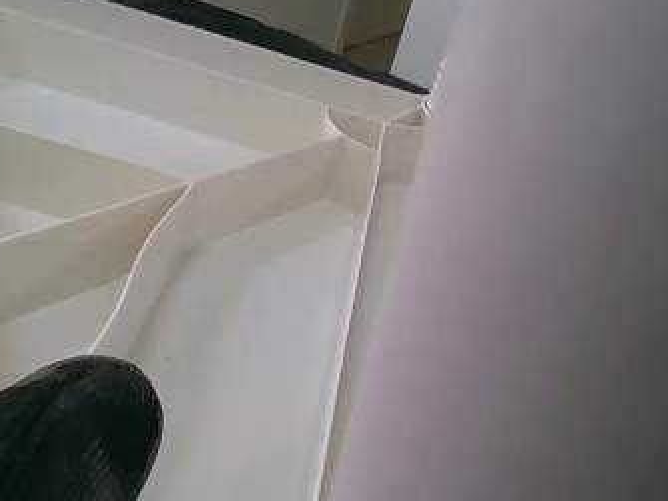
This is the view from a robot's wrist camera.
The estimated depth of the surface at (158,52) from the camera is 0.337 metres.
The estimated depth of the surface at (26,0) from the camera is 0.357 metres.
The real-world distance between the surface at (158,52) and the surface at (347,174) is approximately 0.097 metres.
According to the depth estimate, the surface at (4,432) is 0.072 metres from the camera.
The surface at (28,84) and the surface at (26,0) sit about 0.042 metres from each other.
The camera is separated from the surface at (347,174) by 0.314 metres.
